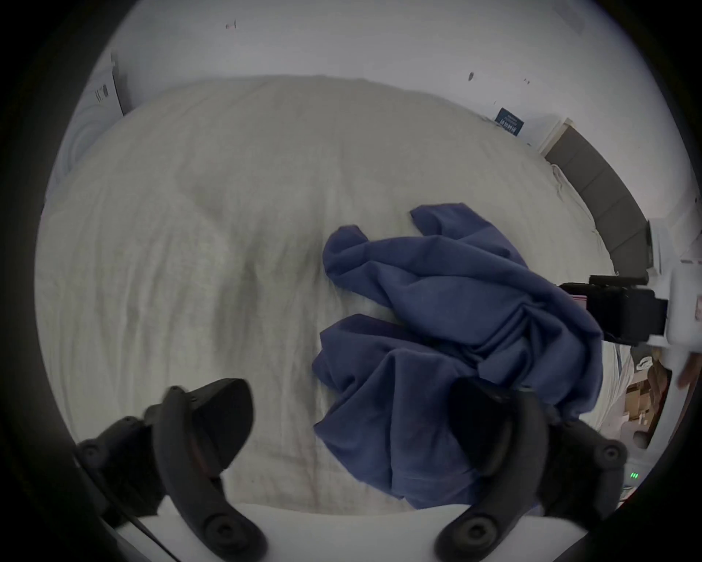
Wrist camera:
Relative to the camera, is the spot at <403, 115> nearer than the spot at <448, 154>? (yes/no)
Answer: no
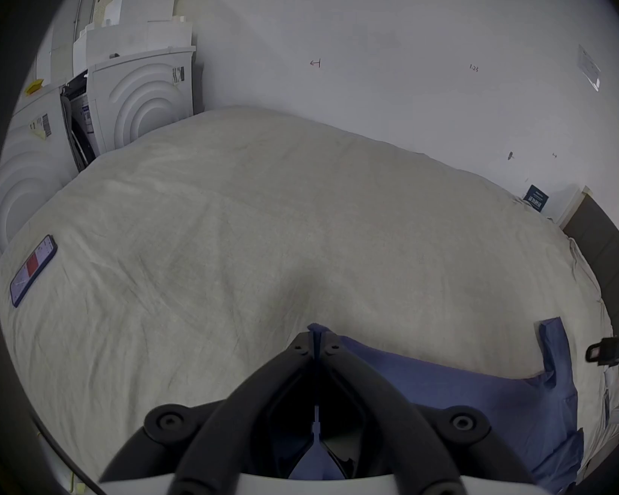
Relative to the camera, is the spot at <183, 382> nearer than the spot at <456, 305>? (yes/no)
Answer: yes
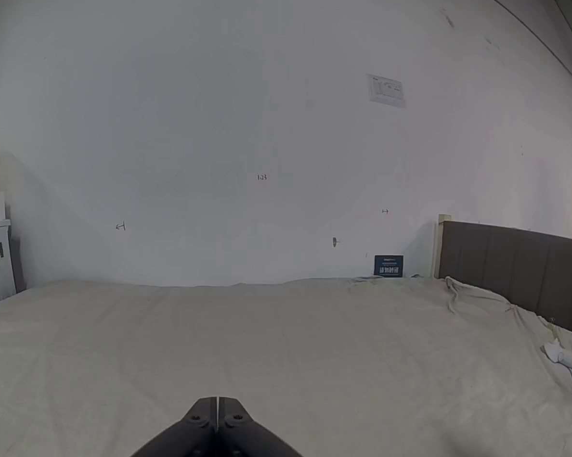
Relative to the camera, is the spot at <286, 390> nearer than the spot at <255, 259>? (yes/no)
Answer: yes
